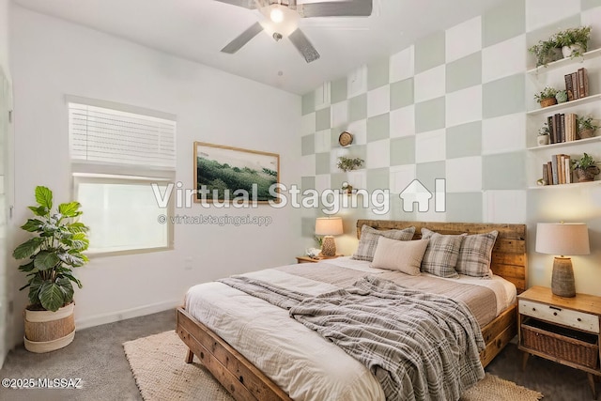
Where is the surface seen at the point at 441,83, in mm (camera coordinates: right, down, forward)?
(1516, -1259, 3355)

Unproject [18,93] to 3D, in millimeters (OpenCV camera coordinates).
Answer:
(-2572, -976, 2852)

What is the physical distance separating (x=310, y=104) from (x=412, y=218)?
8.11 feet

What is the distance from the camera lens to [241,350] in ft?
5.75

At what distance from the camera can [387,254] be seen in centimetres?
303

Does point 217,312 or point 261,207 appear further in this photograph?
point 261,207

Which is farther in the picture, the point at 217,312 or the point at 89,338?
the point at 89,338

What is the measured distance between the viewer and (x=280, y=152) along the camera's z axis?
4.86 meters

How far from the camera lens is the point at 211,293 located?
7.53ft

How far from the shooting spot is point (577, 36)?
2.43 metres

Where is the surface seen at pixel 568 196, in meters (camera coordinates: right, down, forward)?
(2.18, -0.03, 2.54)

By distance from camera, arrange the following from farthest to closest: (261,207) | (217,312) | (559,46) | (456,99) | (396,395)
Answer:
(261,207)
(456,99)
(559,46)
(217,312)
(396,395)

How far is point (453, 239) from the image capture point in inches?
114

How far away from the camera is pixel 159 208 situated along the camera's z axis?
3723 mm

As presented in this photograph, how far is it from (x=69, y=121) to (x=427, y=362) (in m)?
3.69

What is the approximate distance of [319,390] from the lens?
128 cm

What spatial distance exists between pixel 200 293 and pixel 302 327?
1.01 m

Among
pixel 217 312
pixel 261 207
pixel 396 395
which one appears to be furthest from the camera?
pixel 261 207

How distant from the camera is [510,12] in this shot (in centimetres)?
286

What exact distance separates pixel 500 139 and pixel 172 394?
338 cm

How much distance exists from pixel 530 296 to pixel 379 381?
1.77 meters

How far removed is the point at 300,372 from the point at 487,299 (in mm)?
1643
